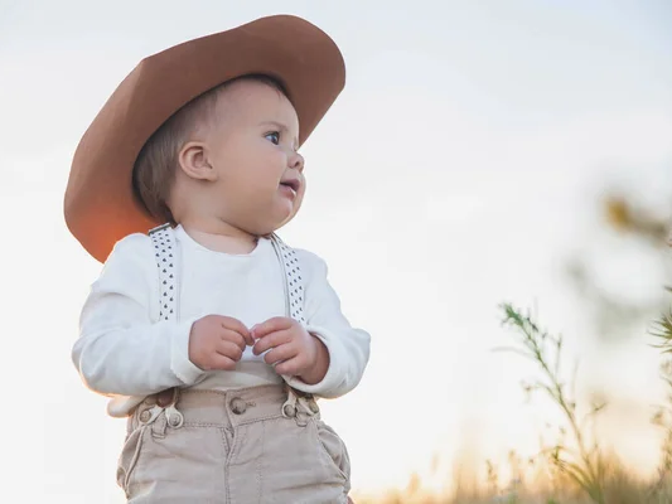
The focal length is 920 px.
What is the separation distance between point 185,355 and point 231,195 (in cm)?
59

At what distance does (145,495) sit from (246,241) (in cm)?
80

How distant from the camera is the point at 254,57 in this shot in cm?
281

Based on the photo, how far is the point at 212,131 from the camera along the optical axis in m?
2.76

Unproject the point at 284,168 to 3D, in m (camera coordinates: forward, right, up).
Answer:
(2.70, -0.15, 0.24)

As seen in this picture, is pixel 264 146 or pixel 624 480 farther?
pixel 264 146

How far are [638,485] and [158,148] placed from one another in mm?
1669

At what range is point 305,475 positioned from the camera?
240 cm

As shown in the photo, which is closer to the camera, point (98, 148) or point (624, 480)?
point (624, 480)

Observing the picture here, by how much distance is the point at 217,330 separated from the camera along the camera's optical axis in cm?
227

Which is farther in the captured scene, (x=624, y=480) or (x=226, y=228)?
(x=226, y=228)

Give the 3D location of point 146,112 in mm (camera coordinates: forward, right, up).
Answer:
(2753, -565, 416)

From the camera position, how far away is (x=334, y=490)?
2465 mm

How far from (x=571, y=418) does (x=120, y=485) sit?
1.21 metres

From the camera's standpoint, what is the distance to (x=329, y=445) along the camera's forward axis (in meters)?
2.52

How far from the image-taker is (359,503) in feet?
12.5

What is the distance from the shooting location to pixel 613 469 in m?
2.15

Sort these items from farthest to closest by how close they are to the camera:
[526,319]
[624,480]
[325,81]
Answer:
[325,81] → [526,319] → [624,480]

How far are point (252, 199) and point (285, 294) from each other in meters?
0.29

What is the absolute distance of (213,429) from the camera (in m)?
2.37

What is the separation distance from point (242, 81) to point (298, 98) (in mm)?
271

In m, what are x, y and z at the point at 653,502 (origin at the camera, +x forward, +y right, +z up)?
(2.33, 0.80, -0.63)

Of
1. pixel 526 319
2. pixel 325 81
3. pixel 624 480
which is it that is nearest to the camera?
pixel 624 480
